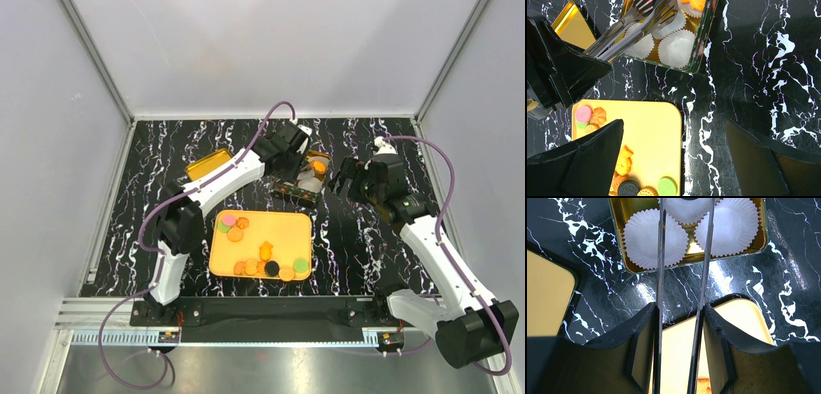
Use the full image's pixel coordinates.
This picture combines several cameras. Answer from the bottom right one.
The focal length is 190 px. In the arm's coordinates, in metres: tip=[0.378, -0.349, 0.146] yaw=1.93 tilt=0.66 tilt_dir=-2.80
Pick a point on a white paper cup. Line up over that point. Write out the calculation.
White paper cup: at (692, 205)
Going straight down, the gripper lands at: (680, 279)
Gap right in the picture ≈ 0.013 m
Gap up in the picture ≈ 0.097 m
Picture right, in the arm's axes = (cos(yaw), sin(yaw)) = (cos(1.93), sin(1.93)) = (-0.352, 0.936)
Picture up, in the arm's axes = (-sin(yaw), cos(yaw)) = (-0.936, -0.352)
Move = gap right · picture right + gap up · picture up = 0.013 · (-0.352, 0.936) + 0.097 · (-0.936, -0.352) = (-0.095, -0.022) m
New position = tip + move = (0.378, -0.349) + (-0.095, -0.022) = (0.283, -0.371) m
Distance to move = √((-0.095)² + (-0.022)²) = 0.098 m
Lined up to begin with (within 0.02 m)? 0.098 ≥ 0.02, so no
